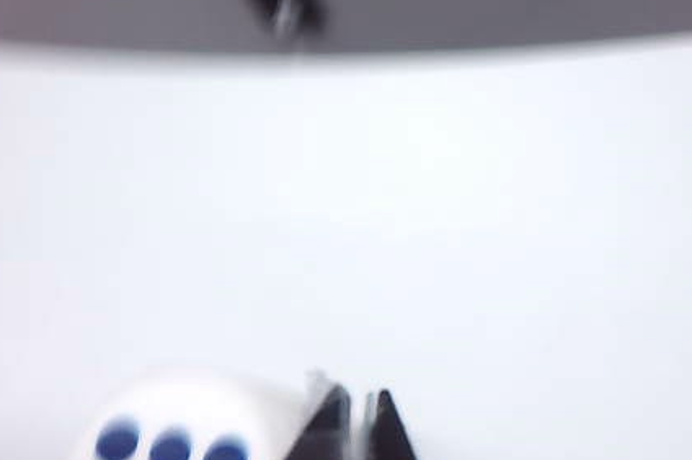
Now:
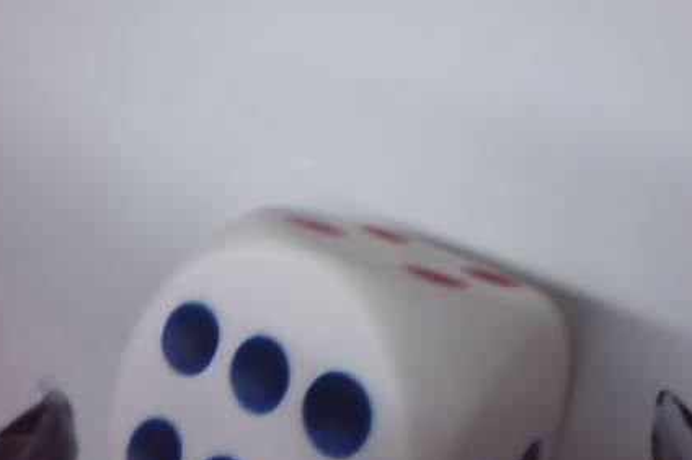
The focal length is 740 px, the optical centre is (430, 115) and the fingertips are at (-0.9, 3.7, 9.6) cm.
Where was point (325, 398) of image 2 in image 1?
[217, 452]
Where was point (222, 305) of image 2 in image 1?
[141, 414]
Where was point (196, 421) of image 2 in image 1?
out of view
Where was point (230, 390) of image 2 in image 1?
out of view
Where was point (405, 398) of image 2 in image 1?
[269, 438]
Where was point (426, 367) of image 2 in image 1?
[279, 423]
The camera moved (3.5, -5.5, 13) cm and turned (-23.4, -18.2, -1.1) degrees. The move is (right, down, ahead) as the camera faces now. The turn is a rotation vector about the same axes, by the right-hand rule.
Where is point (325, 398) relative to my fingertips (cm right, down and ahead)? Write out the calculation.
Match in image 1: (217, 452)
Lens distortion: small
Corrected for the turn = (217, 452) rotated by (23.4, 18.2, 1.1) degrees = (465, 120)
Disparity in y = 120 - 398 = -278 px
Pixels from centre = 120 - 115 = 5 px
Depth = (focal length * move down - pixels from centre * move ahead) / disparity = (740 * (-5.5) - 5 * 13) / (-278) = (-4070 - 65) / (-278) = -4135 / (-278) = 14.9 cm
Right of the camera = (x - centre x) * depth / focal length = (325 - 430) * 14.9 / 740 = -2.1 cm
Down from the camera = (y - centre y) * depth / focal length = (398 - 115) * 14.9 / 740 = 5.7 cm
Offset = (right, down, depth) - fingertips = (-2.1, 5.7, 14.9) - (-0.9, 3.7, 9.6) = (-1.2, 2.0, 5.3) cm
Between the fingers? no
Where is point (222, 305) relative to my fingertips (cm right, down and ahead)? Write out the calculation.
Match in image 1: (141, 414)
Lens distortion: small
Corrected for the turn = (141, 414) rotated by (23.4, 18.2, 1.1) degrees = (401, 84)
Disparity in y = 84 - 305 = -221 px
Pixels from centre = 84 - 115 = -31 px
Depth = (focal length * move down - pixels from centre * move ahead) / disparity = (740 * (-5.5) - (-31) * 13) / (-221) = (-4070 - (-403)) / (-221) = -3667 / (-221) = 16.6 cm
Right of the camera = (x - centre x) * depth / focal length = (222 - 430) * 16.6 / 740 = -4.7 cm
Down from the camera = (y - centre y) * depth / focal length = (305 - 115) * 16.6 / 740 = 4.3 cm
Offset = (right, down, depth) - fingertips = (-4.7, 4.3, 16.6) - (-0.9, 3.7, 9.6) = (-3.8, 0.6, 7.0) cm
Between the fingers? no
